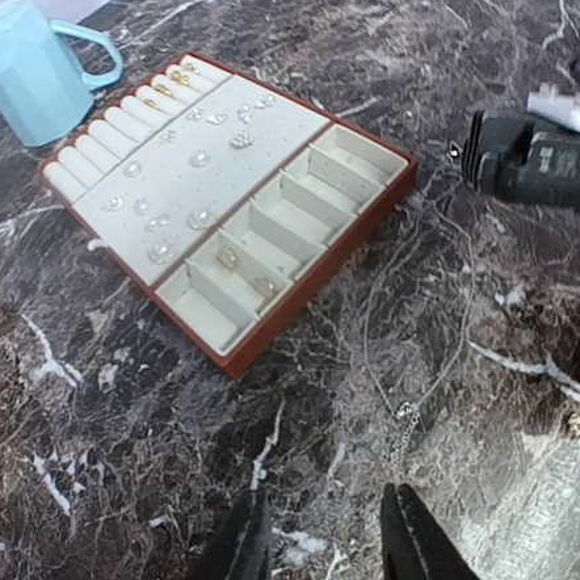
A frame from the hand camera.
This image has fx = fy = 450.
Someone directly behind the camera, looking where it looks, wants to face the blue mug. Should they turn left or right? left
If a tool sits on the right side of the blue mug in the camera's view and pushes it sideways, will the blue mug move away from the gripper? yes
